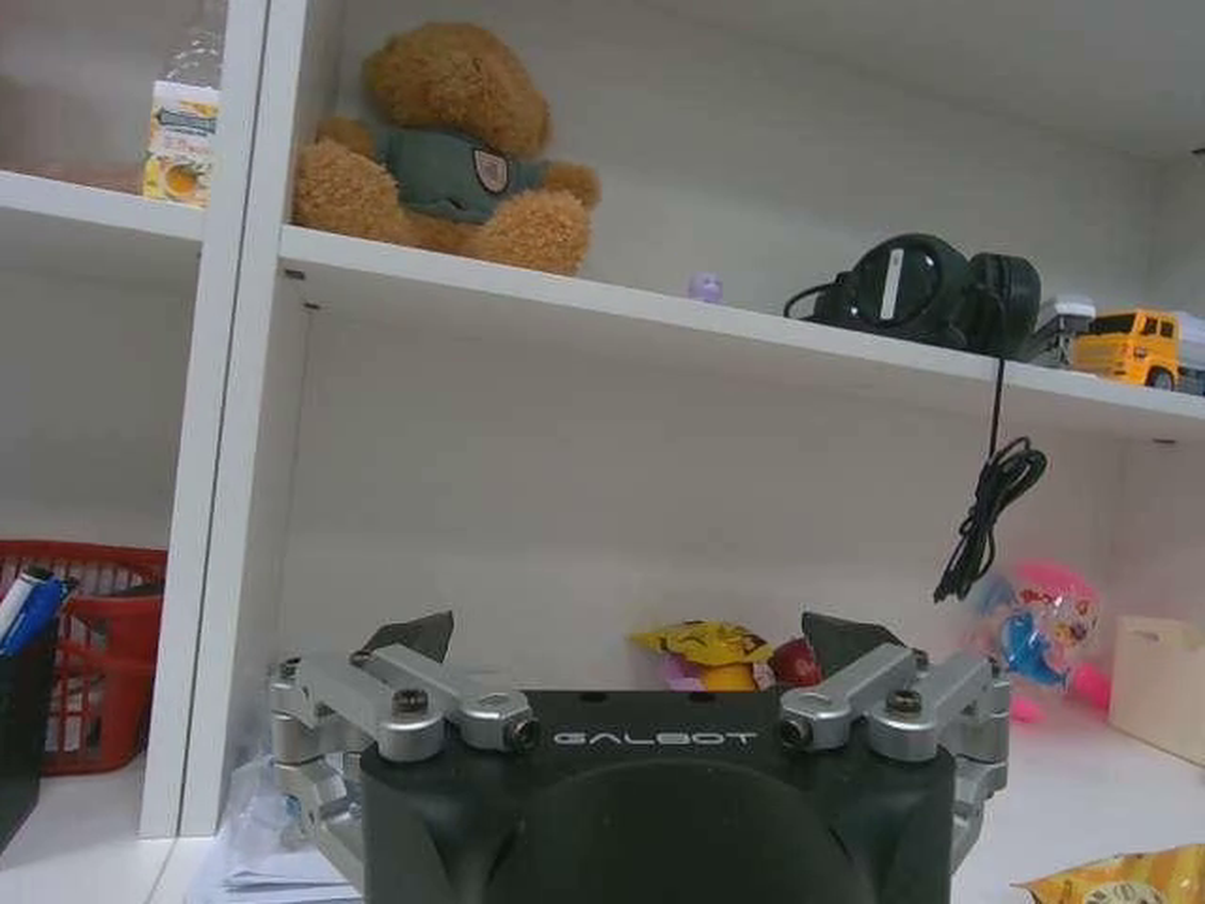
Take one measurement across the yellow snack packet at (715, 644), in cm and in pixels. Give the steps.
Real span ≈ 12.0 cm
Edge pixels: (642, 644), (769, 644)
Span in the image = 769 - 642 = 127 px
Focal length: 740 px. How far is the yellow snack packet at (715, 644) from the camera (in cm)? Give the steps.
Depth = focal length × real span / span in the image = 740 × 12.0 / 127 = 69.9 cm
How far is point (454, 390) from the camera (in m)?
0.68
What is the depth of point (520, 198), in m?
0.49
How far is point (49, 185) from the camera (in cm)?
37.0
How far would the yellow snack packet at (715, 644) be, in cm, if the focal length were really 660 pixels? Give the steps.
Depth = focal length × real span / span in the image = 660 × 12.0 / 127 = 62.4 cm
